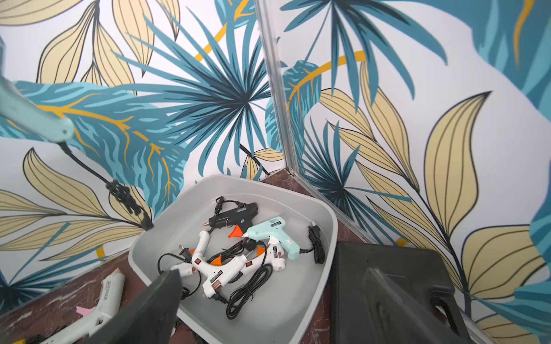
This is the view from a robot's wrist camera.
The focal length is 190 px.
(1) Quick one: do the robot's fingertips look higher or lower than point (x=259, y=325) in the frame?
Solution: The robot's fingertips are higher in the frame.
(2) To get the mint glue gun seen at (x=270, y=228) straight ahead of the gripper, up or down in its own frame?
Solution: Shift down.
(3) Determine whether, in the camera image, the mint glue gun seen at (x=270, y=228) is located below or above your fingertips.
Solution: The mint glue gun seen at (x=270, y=228) appears above the fingertips in the camera image.
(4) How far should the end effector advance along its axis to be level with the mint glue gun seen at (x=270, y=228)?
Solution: Around 31 cm to go.
